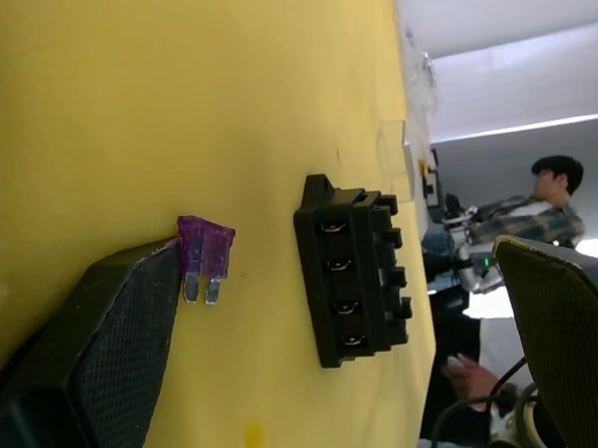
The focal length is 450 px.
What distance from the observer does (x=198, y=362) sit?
100mm

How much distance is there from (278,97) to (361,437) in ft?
0.537

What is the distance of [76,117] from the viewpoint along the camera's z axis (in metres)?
0.077

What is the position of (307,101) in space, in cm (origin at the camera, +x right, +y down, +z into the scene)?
(0.4, -5.4, 19.9)

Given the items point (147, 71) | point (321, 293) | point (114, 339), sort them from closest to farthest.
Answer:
point (114, 339) → point (147, 71) → point (321, 293)

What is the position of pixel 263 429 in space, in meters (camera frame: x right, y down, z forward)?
(-0.010, 0.056, 0.125)

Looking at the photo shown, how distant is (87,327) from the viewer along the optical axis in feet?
0.202

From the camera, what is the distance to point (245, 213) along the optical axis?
0.427 ft

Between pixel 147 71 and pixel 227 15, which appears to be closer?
pixel 147 71

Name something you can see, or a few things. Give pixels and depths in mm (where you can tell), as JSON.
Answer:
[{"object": "small pinkish fuse", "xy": [205, 257], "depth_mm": 102}, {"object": "clear cover", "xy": [392, 155]}]

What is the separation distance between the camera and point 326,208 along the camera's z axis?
167 mm

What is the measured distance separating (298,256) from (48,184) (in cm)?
10.7

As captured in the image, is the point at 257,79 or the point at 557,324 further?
the point at 257,79

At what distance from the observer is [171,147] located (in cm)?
10.1

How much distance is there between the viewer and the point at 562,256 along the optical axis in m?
0.078

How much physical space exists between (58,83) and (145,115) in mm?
21

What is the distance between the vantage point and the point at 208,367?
10.3 centimetres

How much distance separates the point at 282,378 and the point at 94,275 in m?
0.084
